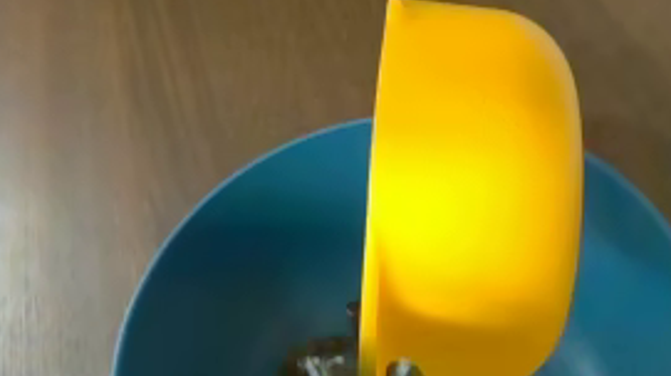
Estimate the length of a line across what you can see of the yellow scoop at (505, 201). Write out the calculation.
Physical span ≈ 3.1 cm
Edges: (371, 190), (580, 208)
Apparent span = sqrt((580 - 371)^2 + (208 - 190)^2) = 210 px
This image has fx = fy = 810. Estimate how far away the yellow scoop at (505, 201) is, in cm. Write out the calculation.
Depth = focal length * physical span / apparent span = 810 * 3.1 / 210 = 12.0 cm
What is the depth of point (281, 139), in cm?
41.9
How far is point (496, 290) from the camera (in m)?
0.109
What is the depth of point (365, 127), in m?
0.281
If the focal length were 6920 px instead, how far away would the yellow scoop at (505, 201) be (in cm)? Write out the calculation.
Depth = focal length * physical span / apparent span = 6920 * 3.1 / 210 = 102.2 cm
